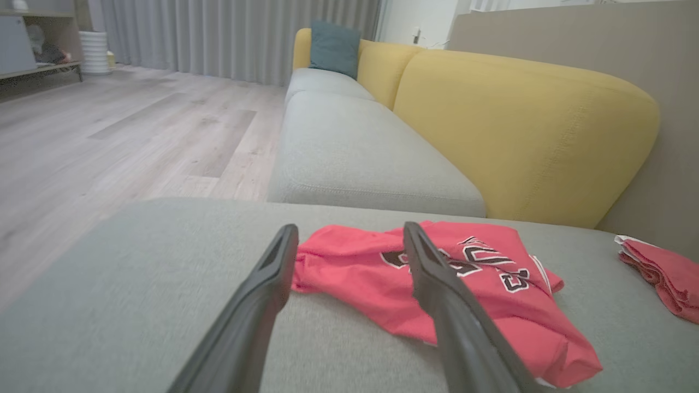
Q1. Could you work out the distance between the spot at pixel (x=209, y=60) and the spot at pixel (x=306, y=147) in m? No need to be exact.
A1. 3.2

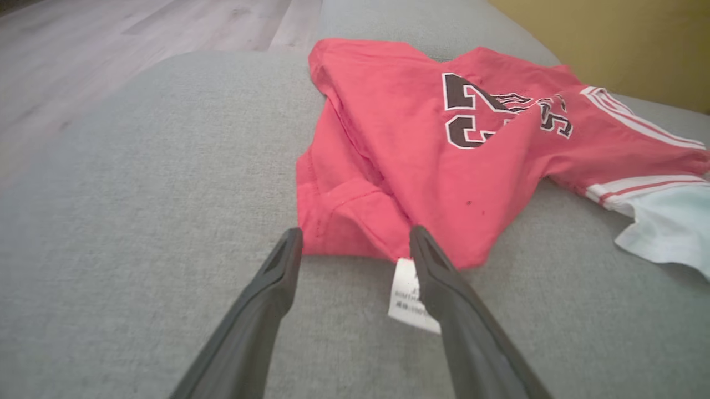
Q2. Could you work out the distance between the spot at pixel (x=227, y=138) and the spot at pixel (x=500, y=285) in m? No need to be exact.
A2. 0.2

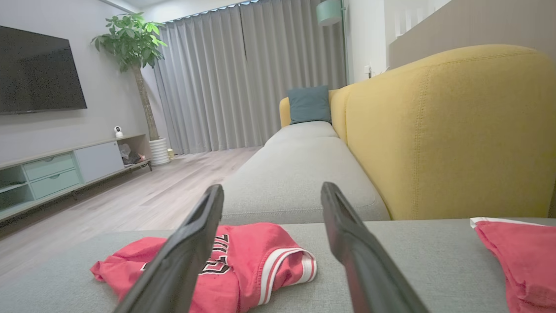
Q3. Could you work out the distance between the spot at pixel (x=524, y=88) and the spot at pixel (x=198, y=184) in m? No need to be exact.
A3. 2.2

